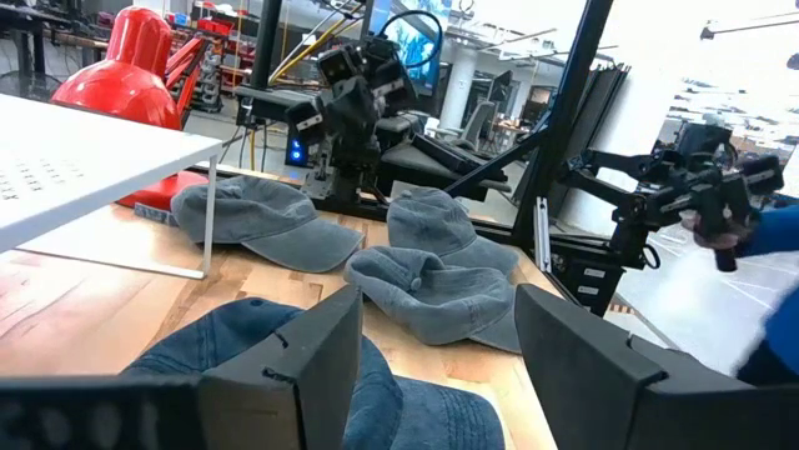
How much does the wrist need to advance for the fingertips to be even with the blue hat at column 412, row 414?
12.1 cm

Shift needed to aim at the grey-blue hat at column 447, row 300, excluding any forward motion?
right by 4.3 cm / down by 19.7 cm

On the wrist camera, does the arm need to shift up or down to be pointed dead at the blue hat at column 412, row 414?
down

